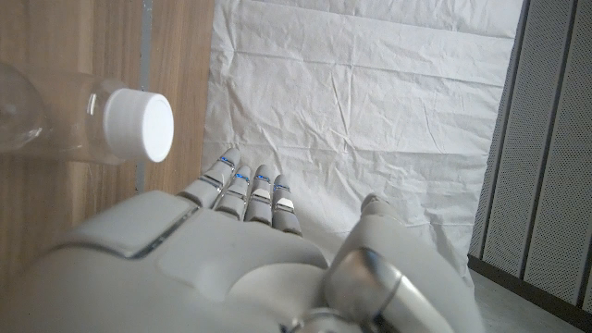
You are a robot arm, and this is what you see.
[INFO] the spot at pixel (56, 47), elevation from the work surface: 0 millimeters
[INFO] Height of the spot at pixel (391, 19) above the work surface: 435 millimeters
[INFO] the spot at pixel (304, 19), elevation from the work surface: 208 millimeters
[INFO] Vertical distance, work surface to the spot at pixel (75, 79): 44 millimeters
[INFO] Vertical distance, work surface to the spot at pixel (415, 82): 529 millimeters
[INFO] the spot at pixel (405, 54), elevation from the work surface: 489 millimeters
